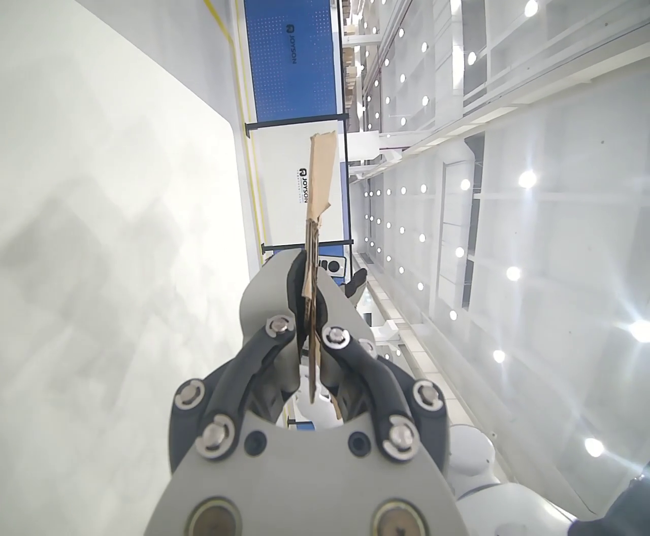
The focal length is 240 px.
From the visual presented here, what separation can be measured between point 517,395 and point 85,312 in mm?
5720

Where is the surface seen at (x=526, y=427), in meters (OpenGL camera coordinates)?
(3.622, -2.593, -3.774)

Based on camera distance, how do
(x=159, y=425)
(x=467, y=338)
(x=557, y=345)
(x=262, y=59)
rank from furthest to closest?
(x=467, y=338), (x=557, y=345), (x=262, y=59), (x=159, y=425)

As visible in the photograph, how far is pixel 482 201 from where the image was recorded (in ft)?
14.724

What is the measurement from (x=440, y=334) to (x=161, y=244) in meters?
6.450

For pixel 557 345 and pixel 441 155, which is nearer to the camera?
pixel 557 345

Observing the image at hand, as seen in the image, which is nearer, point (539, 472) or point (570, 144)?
point (570, 144)

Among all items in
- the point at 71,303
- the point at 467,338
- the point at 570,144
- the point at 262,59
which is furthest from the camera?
the point at 467,338

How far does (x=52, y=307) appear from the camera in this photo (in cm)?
17.2

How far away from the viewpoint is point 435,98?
487.1 cm

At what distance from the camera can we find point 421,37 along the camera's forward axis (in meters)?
4.917

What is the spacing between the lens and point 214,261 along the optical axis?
1.538ft

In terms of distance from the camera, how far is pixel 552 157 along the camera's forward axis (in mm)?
3211

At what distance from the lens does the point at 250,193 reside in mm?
2829

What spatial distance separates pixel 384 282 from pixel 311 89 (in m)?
5.942

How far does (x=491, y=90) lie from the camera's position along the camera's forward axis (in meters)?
3.800

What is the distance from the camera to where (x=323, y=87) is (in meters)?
2.583

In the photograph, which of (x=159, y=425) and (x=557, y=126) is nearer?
(x=159, y=425)

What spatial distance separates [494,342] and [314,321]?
5672 mm

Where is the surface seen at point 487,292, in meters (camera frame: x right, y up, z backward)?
(3.389, -0.384, -4.551)

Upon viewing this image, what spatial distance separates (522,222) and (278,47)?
169.84 inches

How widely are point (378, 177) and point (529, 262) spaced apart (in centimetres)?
481.3

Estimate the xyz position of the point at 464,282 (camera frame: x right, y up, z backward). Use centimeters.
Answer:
(329.1, -22.3, -511.6)
